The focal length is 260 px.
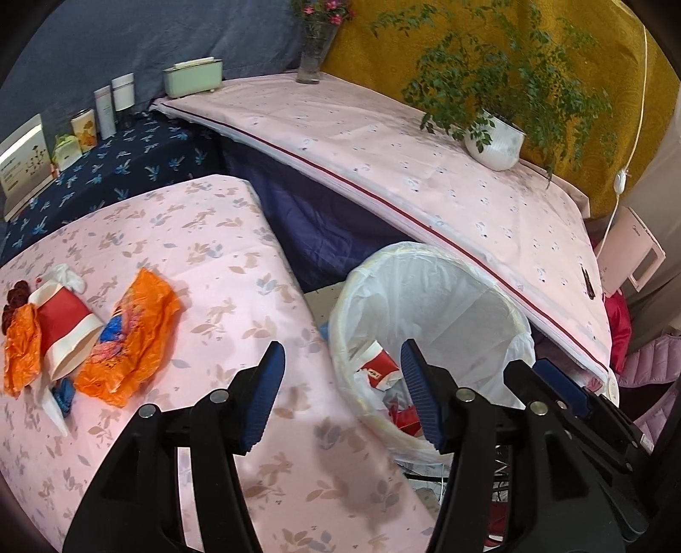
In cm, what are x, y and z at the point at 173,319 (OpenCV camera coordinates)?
(-16.8, 4.4, 22.1)

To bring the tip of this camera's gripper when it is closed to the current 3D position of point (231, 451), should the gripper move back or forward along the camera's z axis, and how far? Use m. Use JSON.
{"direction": "back", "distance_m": 0.071}

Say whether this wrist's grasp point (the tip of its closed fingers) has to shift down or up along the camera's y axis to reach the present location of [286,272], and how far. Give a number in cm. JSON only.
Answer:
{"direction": "up", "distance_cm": 3.8}

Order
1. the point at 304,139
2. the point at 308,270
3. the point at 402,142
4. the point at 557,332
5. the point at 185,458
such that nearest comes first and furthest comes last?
the point at 185,458 → the point at 557,332 → the point at 304,139 → the point at 402,142 → the point at 308,270

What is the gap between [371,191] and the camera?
0.36 m

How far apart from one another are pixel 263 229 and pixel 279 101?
0.51m

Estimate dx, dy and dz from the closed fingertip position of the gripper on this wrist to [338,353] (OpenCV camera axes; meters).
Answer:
(-0.002, 0.032, 0.088)

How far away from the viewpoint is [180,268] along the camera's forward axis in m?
0.26

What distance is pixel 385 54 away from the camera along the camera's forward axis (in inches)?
28.76

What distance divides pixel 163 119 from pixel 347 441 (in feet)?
3.31

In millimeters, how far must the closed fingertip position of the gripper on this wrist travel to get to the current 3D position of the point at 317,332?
126

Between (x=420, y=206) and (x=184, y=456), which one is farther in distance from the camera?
(x=420, y=206)

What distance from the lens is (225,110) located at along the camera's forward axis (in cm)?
47.5

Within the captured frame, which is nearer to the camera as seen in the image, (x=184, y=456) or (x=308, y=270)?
(x=184, y=456)

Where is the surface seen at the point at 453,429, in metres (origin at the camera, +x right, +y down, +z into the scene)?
(0.034, 0.046, 0.064)

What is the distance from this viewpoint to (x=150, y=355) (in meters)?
0.18

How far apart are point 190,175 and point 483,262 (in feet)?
2.54

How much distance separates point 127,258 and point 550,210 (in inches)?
35.10

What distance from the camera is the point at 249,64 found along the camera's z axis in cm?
77.4

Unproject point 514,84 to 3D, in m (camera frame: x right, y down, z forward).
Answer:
(0.440, -0.489, 0.416)

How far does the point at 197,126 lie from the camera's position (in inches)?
22.81

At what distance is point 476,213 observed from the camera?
1.267 ft

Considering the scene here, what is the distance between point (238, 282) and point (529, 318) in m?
0.38

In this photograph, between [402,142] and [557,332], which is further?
[402,142]

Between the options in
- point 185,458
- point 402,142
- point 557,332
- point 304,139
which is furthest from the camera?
point 402,142

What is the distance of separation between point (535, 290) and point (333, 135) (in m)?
0.45

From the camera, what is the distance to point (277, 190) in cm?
70.1
